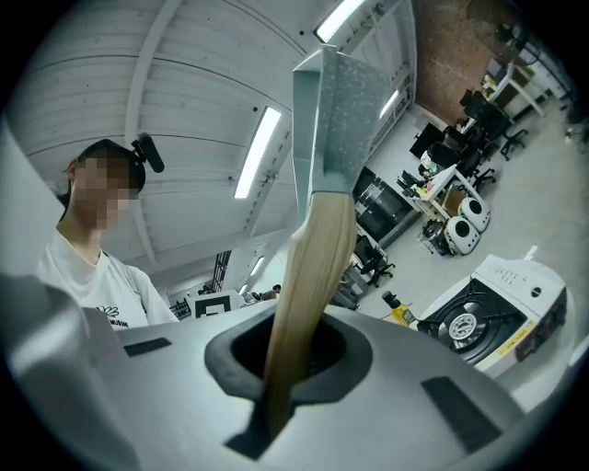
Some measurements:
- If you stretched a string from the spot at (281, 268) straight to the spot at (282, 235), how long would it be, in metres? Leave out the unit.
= 1.124
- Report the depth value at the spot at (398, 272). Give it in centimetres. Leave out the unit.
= 219.6
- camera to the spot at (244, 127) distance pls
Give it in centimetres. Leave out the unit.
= 141.0
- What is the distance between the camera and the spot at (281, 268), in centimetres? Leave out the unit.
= 446.4
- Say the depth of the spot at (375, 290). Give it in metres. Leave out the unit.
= 2.396
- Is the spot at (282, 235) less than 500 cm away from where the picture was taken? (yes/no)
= yes
